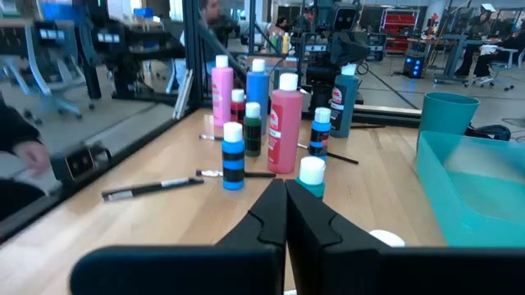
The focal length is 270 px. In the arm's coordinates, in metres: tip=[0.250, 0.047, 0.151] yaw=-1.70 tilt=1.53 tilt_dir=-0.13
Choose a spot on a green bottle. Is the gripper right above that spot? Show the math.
Green bottle: at (252, 117)
Spot straight below the gripper: below the picture
Error right in the picture ≈ -0.030 m
Error up in the picture ≈ 0.375 m
Picture right, in the arm's axes = (cos(yaw), sin(yaw)) = (cos(-1.70), sin(-1.70)) = (-0.129, -0.992)
Picture up, in the arm's axes = (-sin(yaw), cos(yaw)) = (0.992, -0.129)
Move = error right · picture right + error up · picture up = -0.030 · (-0.129, -0.992) + 0.375 · (0.992, -0.129) = (0.376, -0.019) m
Target = tip + move = (0.250, 0.047) + (0.376, -0.019) = (0.626, 0.028) m
Length of the move = √(0.376² + (-0.019)²) = 0.376 m
Lined up (within 0.02 m)? 0.376 ≥ 0.02, so no
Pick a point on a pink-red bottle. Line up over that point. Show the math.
Pink-red bottle: at (287, 97)
Spot straight below the gripper: below the picture
Error right in the picture ≈ 0.027 m
Error up in the picture ≈ 0.307 m
Picture right, in the arm's axes = (cos(yaw), sin(yaw)) = (cos(-1.70), sin(-1.70)) = (-0.129, -0.992)
Picture up, in the arm's axes = (-sin(yaw), cos(yaw)) = (0.992, -0.129)
Move = error right · picture right + error up · picture up = 0.027 · (-0.129, -0.992) + 0.307 · (0.992, -0.129) = (0.301, -0.066) m
Target = tip + move = (0.250, 0.047) + (0.301, -0.066) = (0.551, -0.019) m
Length of the move = √(0.301² + (-0.066)²) = 0.308 m
Lined up already (within 0.02 m)? 0.308 ≥ 0.02, so no
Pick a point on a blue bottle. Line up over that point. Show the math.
Blue bottle: at (234, 142)
Spot straight below the gripper: below the picture
Error right in the picture ≈ -0.051 m
Error up in the picture ≈ 0.260 m
Picture right, in the arm's axes = (cos(yaw), sin(yaw)) = (cos(-1.70), sin(-1.70)) = (-0.129, -0.992)
Picture up, in the arm's axes = (-sin(yaw), cos(yaw)) = (0.992, -0.129)
Move = error right · picture right + error up · picture up = -0.051 · (-0.129, -0.992) + 0.260 · (0.992, -0.129) = (0.264, 0.017) m
Target = tip + move = (0.250, 0.047) + (0.264, 0.017) = (0.514, 0.064) m
Length of the move = √(0.264² + 0.017²) = 0.265 m
Lined up already (within 0.02 m)? 0.265 ≥ 0.02, so no
